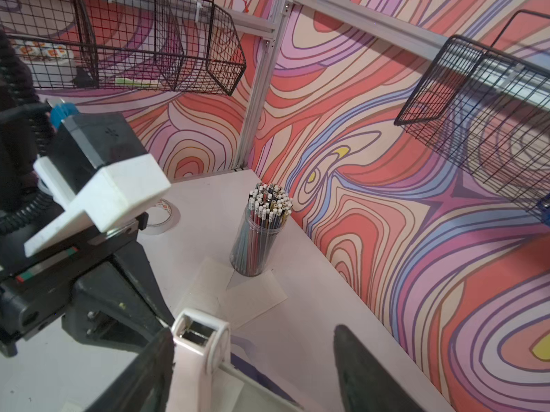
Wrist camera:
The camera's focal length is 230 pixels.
**In this image, is the pencil cup less than 20 centimeters from the tips of the fingers?**
no

